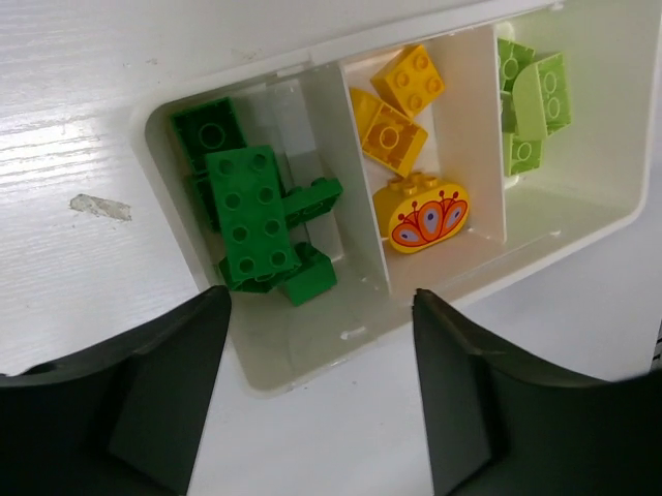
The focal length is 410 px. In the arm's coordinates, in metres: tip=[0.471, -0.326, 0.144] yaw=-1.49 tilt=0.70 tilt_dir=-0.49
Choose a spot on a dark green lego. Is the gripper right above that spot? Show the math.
Dark green lego: at (242, 175)
Going straight down, the gripper lands at: (269, 250)
Offset right in the picture ~ -0.010 m
Offset up in the picture ~ 0.037 m
Picture right, in the arm's axes = (cos(yaw), sin(yaw)) = (cos(-1.49), sin(-1.49)) = (0.081, -0.997)
Picture up, in the arm's axes = (-sin(yaw), cos(yaw)) = (0.997, 0.081)
Move = offset right * picture right + offset up * picture up = -0.010 * (0.081, -0.997) + 0.037 * (0.997, 0.081) = (0.036, 0.013) m
New position = tip + move = (0.471, -0.326) + (0.036, 0.013) = (0.507, -0.313) m
Distance to move = sqrt(0.036**2 + 0.013**2) = 0.038 m
Lined up (within 0.02 m)? 0.038 >= 0.02, so no
